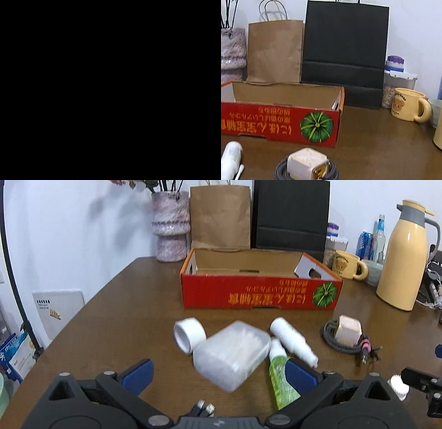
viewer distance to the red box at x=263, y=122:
15.1 inches
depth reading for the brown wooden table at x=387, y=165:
13.5 inches
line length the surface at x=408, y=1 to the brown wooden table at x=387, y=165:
24.3 inches
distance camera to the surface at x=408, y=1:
28.4 inches
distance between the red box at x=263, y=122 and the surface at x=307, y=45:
13.9 inches
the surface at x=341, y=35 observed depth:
25.9 inches
